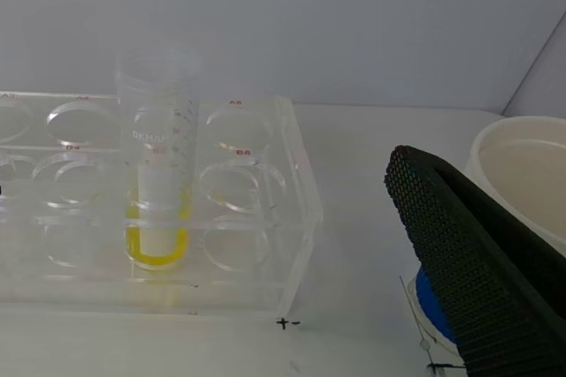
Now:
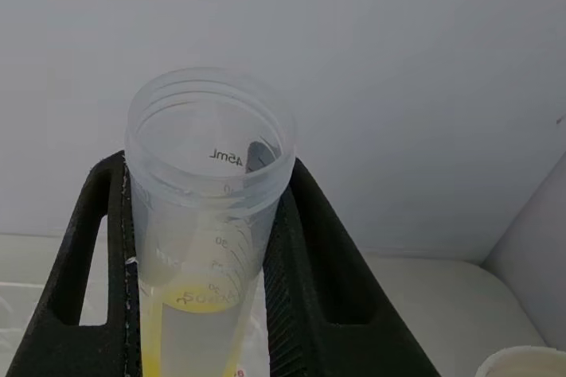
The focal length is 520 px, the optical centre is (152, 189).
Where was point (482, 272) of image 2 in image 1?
[502, 119]
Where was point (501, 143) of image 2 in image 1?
out of view
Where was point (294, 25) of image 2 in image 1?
out of view
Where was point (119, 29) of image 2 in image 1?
out of view
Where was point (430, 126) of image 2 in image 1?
out of view
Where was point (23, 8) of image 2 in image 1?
out of view
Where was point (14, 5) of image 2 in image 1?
out of view
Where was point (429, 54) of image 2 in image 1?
out of view
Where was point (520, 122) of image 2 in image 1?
out of view
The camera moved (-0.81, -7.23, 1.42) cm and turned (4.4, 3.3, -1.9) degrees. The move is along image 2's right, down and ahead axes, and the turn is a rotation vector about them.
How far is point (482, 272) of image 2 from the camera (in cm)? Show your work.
In image 1: (502, 119)
Lens distortion: small
With the camera's turn undone = (502, 119) rotated by (-4.4, -3.3, 1.9) degrees = (459, 172)
Shift in y = 172 − 272 = -100 px
Pixels from centre = 172 − 189 = -17 px
Depth = (focal length × move down − pixels from centre × move ahead) ÷ shift = (520 × (-7.23) − (-17) × 1.42) ÷ (-100) = (-3759.6 − (-24.14)) ÷ (-100) = -3735.46 ÷ (-100) = 37.4 cm
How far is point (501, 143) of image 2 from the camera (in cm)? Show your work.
In image 1: out of view, so can't triangulate
Depth ≈ 31.0 cm
